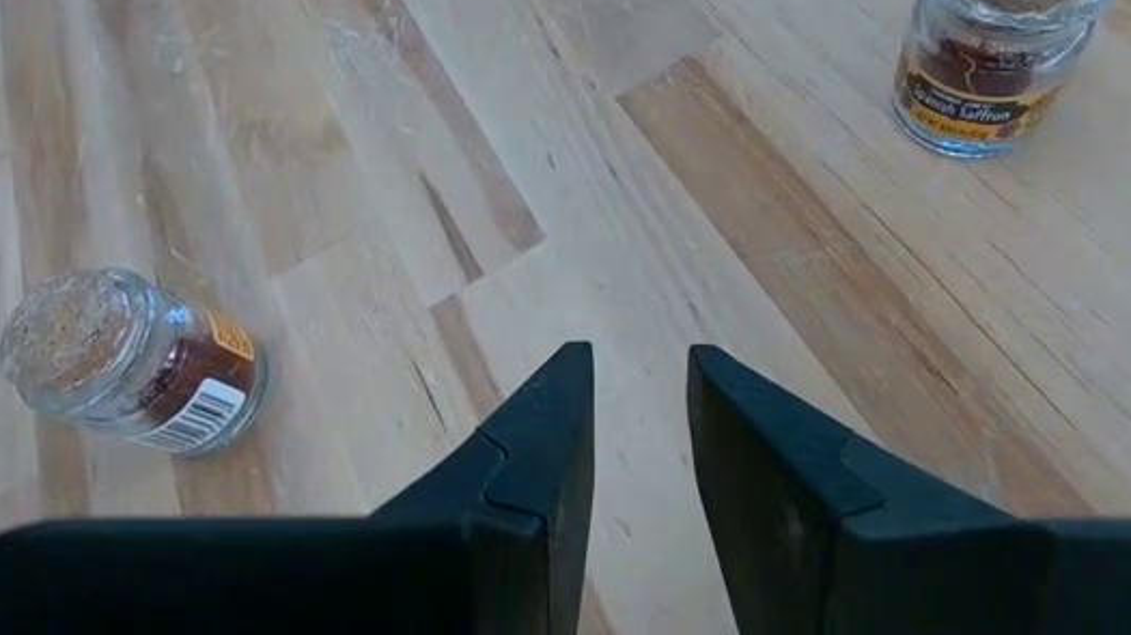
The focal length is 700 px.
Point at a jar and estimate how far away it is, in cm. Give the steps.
Pixel: (130, 364)
Opposite edges: (110, 433), (158, 288)
Size in pixels = sqrt((158 - 110)**2 + (433 - 288)**2) = 153 px
Physical size ~ 3.9 cm
Depth = focal length * physical size / size in pixels = 700 * 3.9 / 153 = 17.8 cm
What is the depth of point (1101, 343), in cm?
17.1
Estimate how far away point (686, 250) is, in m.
0.206
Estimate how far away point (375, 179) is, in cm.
24.4
